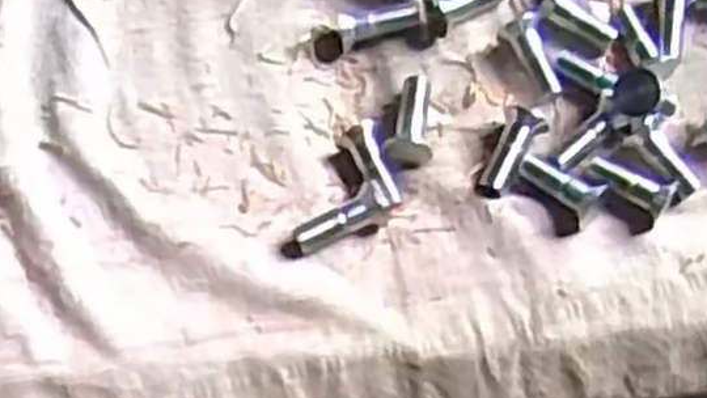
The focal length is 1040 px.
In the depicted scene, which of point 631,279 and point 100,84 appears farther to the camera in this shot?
point 100,84

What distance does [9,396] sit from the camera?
388 mm

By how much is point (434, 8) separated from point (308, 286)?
0.428ft

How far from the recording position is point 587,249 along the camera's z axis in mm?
402

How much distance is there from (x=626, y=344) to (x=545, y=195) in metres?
0.067

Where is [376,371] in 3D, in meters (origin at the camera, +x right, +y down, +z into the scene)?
(0.009, 0.065, 0.392)

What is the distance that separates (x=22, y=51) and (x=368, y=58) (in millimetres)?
143

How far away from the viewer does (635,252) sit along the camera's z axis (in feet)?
1.322

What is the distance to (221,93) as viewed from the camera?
1.441 ft

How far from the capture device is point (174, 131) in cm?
43.2

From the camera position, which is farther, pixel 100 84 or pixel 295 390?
pixel 100 84

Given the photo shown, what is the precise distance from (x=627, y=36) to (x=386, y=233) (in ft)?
0.445

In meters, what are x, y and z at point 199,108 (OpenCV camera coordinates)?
(-0.063, -0.037, 0.436)

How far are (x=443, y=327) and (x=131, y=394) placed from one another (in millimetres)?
117

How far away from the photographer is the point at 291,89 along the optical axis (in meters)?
0.441

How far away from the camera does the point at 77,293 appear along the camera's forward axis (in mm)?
402

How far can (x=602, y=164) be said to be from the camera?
40.9cm

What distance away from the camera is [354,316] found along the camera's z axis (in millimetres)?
392

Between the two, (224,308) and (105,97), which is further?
(105,97)

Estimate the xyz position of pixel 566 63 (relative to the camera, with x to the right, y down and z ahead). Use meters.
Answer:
(0.088, -0.056, 0.431)
